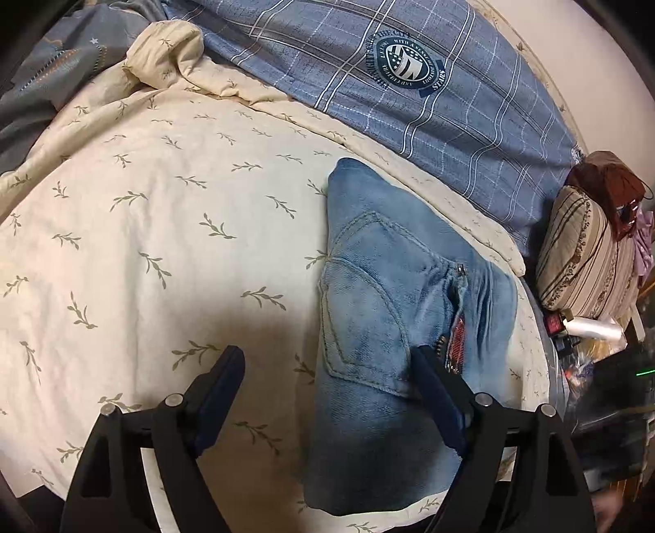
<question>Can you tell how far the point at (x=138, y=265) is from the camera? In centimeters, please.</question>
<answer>11 cm</answer>
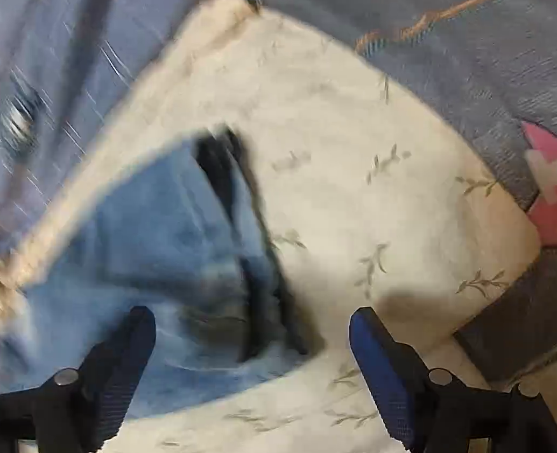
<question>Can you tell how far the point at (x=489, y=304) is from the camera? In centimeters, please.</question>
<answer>12 cm</answer>
